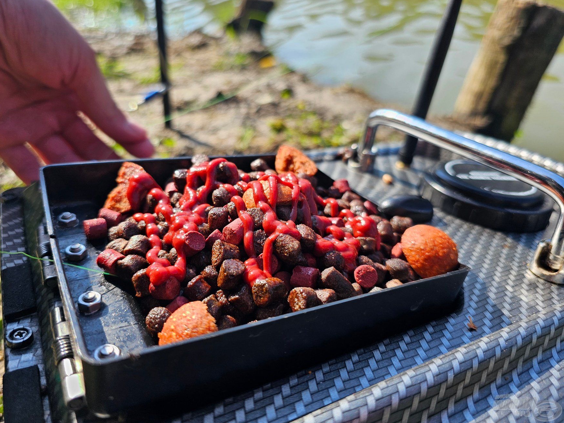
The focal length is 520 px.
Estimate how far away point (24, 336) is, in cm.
24.4
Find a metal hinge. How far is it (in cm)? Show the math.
Location: (66, 360)
Opposite edges: (55, 303), (77, 410)
Size in pixels = √((77 - 55)² + (410 - 303)²) = 109 px
Real size ≈ 4.3 cm
Distance = focal length · real size / size in pixels = 520 · 4.3 / 109 = 20.5 cm
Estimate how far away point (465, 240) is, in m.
0.34
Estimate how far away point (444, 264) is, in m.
0.26
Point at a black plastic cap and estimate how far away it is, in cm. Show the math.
Location: (487, 197)
Opposite edges: (423, 177), (549, 217)
Size in pixels = √((549 - 423)² + (217 - 177)²) = 132 px
Real size ≈ 8.8 cm
Distance = focal length · real size / size in pixels = 520 · 8.8 / 132 = 34.7 cm
